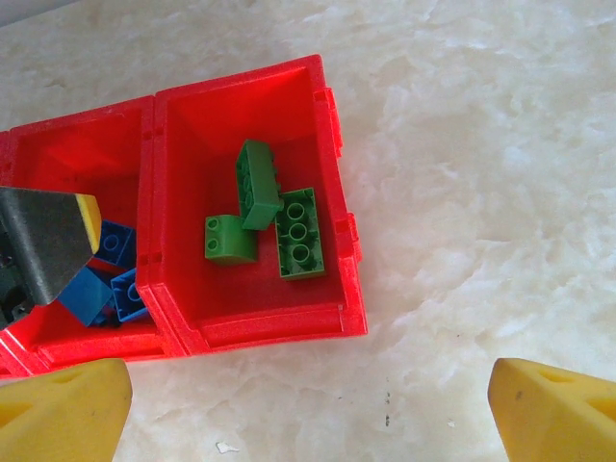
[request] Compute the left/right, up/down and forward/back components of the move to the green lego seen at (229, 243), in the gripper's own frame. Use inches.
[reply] Measured from the fingertips in the tool frame, the green lego seen at (229, 243) lies 2.2 in left, 2.1 in down and 6.9 in forward.
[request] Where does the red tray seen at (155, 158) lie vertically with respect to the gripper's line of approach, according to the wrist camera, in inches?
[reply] The red tray is 0.4 in up.
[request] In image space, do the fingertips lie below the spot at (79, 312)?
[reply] Yes.
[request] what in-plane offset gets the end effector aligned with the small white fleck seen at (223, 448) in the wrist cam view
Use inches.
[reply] Just 2.3 in left and 6.9 in down.
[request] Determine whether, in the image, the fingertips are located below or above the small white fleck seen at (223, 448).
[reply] The fingertips appear above the small white fleck seen at (223, 448) in the image.
